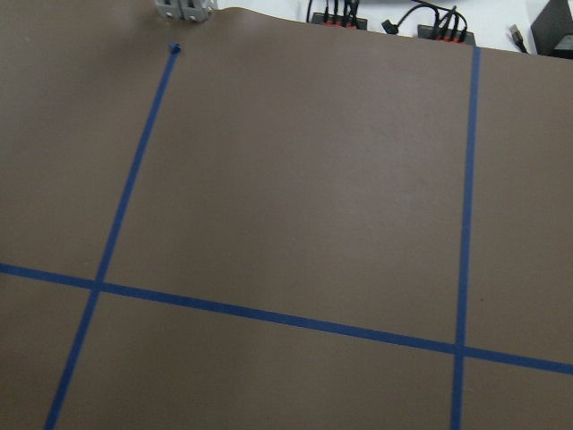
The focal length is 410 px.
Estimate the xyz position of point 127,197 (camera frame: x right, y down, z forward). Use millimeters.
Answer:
(-188, -19, 486)

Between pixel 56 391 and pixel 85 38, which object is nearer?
pixel 56 391

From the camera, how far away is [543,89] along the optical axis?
0.536 metres

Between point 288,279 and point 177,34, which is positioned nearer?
point 288,279

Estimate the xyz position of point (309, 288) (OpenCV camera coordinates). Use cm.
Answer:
(2.4, 8.1, 45.1)

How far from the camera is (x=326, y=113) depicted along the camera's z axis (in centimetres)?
52.4

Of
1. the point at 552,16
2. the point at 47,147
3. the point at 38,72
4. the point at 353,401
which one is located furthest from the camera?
the point at 552,16

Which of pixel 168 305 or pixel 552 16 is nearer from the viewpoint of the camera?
pixel 168 305

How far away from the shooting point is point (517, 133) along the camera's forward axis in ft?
1.686

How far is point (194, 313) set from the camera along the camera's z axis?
0.442m

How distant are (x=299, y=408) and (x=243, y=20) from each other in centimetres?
49.5

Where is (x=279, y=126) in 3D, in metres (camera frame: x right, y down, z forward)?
(-0.010, -0.109, 0.517)

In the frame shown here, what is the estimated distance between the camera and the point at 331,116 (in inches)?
20.56

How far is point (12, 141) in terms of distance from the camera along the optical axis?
1.676 feet

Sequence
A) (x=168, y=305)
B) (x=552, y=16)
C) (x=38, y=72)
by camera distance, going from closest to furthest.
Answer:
(x=168, y=305) → (x=38, y=72) → (x=552, y=16)

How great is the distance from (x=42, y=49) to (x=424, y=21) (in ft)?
1.863

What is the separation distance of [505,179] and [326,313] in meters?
0.268

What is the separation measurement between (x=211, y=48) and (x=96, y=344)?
1.286 ft

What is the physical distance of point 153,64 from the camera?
54.9cm

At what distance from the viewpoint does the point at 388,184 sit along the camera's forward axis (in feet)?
1.611

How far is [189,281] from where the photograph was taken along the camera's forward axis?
45.3 cm

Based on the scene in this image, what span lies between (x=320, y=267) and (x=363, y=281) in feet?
0.161

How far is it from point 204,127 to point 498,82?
1.261 feet
